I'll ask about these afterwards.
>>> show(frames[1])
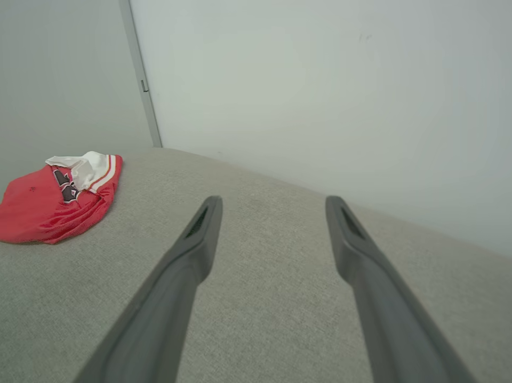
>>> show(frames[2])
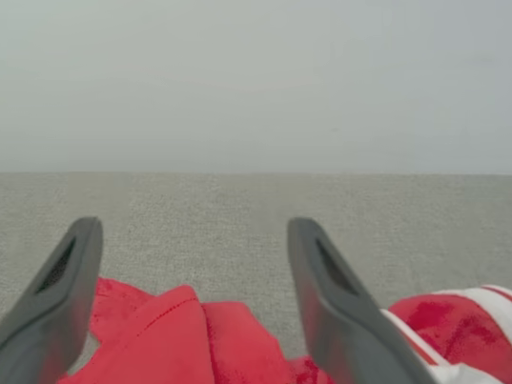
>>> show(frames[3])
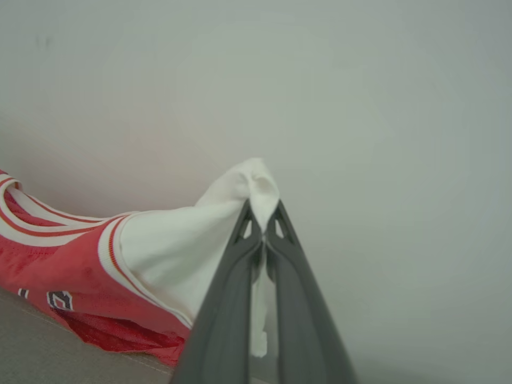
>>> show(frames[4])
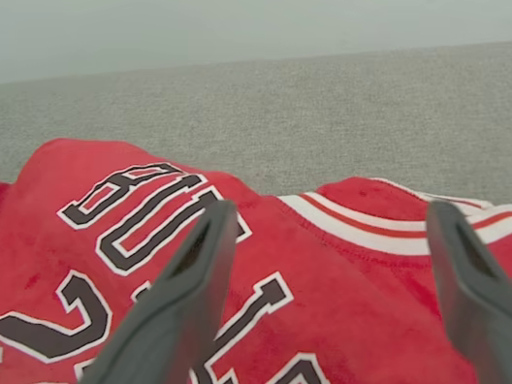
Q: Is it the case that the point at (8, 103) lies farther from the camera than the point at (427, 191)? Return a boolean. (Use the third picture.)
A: true
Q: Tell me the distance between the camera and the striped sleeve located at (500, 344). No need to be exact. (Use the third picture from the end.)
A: about 21 cm
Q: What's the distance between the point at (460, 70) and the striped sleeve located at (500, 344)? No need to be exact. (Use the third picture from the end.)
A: about 46 cm
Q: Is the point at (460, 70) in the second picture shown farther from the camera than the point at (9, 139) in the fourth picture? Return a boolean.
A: true
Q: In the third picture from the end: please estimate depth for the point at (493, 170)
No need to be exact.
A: about 67 cm
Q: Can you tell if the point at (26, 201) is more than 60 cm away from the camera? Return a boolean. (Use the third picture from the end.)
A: false
